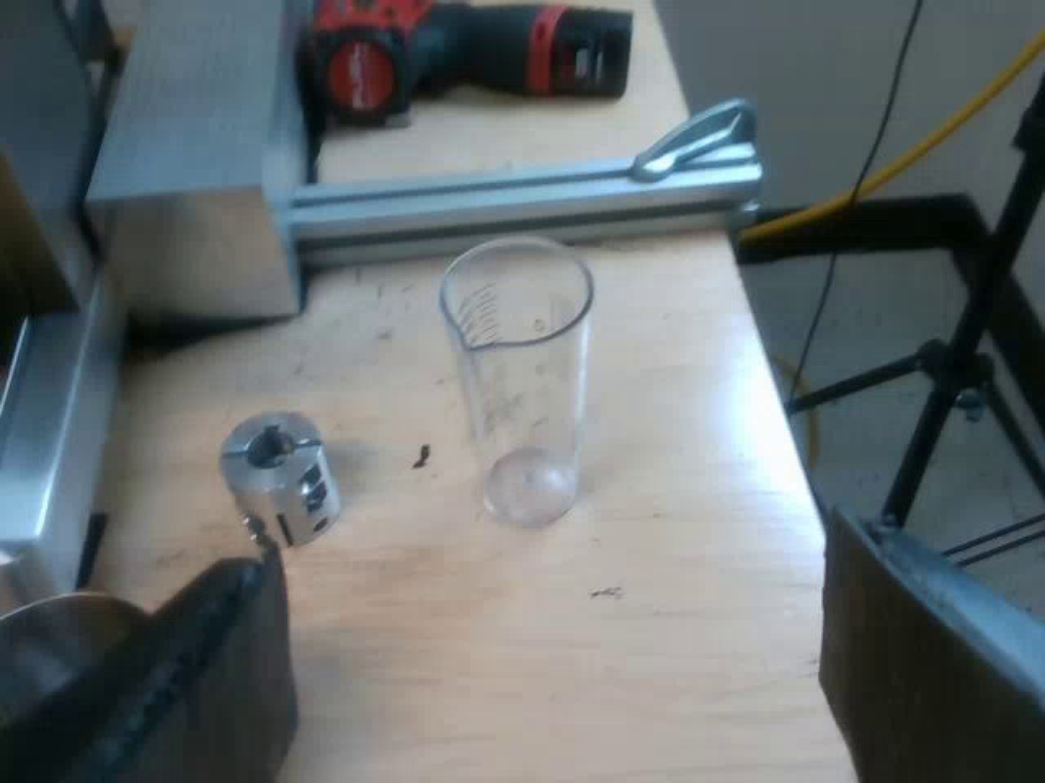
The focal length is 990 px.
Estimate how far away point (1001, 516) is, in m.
1.328
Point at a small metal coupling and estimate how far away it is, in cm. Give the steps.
Location: (281, 477)
Endpoints: (258, 414), (301, 544)
Size in pixels = sqrt((301 - 258)^2 + (544 - 414)^2) = 137 px
Actual size ≈ 5.7 cm
Depth = focal length * actual size / size in pixels = 990 * 5.7 / 137 = 41.2 cm
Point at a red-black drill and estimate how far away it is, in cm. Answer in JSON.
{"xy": [466, 46], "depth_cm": 61.9}
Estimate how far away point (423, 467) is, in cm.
44.6
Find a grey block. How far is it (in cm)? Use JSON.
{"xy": [196, 155], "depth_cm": 46.1}
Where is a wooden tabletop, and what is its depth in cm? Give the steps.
Location: (653, 653)
Endpoints: (97, 572), (812, 504)
Size in pixels = sqrt((812 - 97)^2 + (572 - 504)^2) = 718 px
Actual size ≈ 30.0 cm
Depth = focal length * actual size / size in pixels = 990 * 30.0 / 718 = 41.4 cm
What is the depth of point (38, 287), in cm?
42.3
